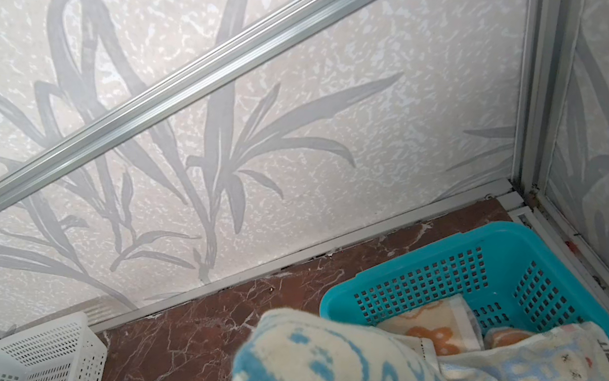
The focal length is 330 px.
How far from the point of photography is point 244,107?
44.7cm

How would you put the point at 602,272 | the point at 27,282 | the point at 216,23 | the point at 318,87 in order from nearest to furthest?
1. the point at 216,23
2. the point at 318,87
3. the point at 602,272
4. the point at 27,282

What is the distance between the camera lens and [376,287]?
469 mm

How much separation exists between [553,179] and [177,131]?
558mm

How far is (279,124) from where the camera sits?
474mm

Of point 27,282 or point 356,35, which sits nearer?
point 356,35

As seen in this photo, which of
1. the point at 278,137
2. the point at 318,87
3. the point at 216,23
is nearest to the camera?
the point at 216,23

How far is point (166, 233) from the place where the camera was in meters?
0.583

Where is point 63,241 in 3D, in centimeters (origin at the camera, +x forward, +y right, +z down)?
(54.8, -44.3, 8.7)

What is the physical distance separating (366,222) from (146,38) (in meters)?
0.466

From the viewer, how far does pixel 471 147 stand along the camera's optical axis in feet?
1.868

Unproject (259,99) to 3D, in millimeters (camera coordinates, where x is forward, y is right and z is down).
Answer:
(442, -63, -112)

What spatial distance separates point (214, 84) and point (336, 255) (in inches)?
14.43

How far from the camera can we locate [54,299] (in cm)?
65.8

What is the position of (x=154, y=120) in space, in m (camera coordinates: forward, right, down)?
(0.386, -0.184, -0.080)

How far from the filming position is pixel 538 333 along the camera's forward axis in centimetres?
44.8

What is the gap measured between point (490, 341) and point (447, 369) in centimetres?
7.9

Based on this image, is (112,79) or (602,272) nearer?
(112,79)

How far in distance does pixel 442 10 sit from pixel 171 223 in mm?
487

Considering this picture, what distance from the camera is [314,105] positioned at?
0.466 metres

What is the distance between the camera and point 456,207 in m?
0.617

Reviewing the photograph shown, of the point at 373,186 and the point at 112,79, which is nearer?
the point at 112,79

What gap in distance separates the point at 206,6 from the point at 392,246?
1.448 ft
